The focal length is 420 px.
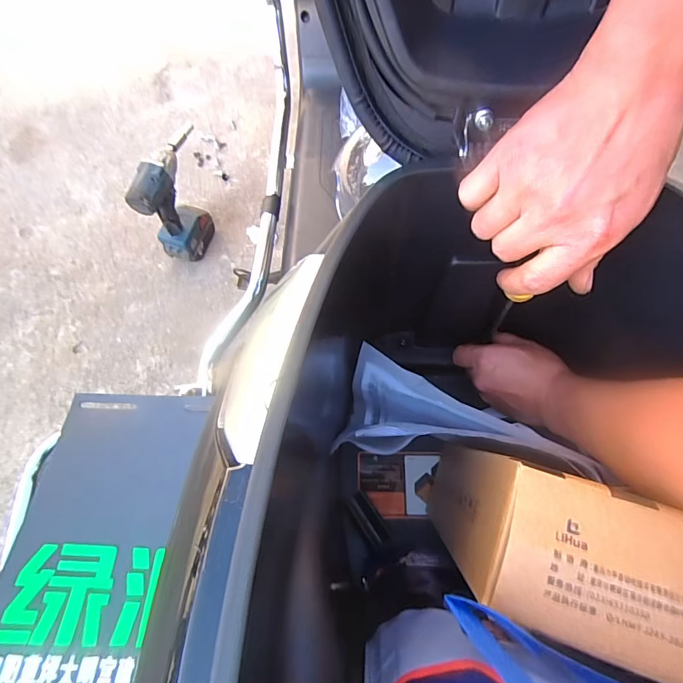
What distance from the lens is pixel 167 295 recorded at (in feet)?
3.051

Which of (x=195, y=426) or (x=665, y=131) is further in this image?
(x=195, y=426)

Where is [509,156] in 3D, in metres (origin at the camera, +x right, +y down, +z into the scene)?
(0.099, -0.109, 0.245)

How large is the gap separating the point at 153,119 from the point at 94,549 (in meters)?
1.047

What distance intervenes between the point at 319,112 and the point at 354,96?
1.487 feet

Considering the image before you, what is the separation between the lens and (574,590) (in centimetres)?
21.0

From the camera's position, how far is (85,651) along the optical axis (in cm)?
35.8

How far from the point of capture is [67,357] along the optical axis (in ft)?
2.911

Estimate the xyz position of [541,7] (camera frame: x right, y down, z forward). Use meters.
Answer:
(0.138, -0.232, 0.288)

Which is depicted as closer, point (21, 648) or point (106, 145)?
point (21, 648)

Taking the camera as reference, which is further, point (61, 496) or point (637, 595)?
point (61, 496)

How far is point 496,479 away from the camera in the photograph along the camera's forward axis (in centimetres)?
26.1

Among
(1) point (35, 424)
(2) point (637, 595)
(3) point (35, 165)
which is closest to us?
(2) point (637, 595)

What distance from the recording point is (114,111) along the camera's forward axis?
3.515 feet

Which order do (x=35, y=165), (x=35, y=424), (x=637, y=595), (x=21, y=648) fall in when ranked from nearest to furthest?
(x=637, y=595), (x=21, y=648), (x=35, y=424), (x=35, y=165)

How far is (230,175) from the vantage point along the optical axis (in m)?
1.018

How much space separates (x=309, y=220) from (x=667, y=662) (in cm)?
55.2

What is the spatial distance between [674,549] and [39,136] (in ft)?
4.648

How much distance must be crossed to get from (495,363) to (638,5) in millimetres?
286

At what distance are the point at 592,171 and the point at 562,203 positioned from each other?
2.1 cm

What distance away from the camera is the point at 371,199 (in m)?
0.267

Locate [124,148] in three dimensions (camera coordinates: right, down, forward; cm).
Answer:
(-54.4, -48.4, 104.3)

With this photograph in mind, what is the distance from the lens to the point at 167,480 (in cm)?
41.7
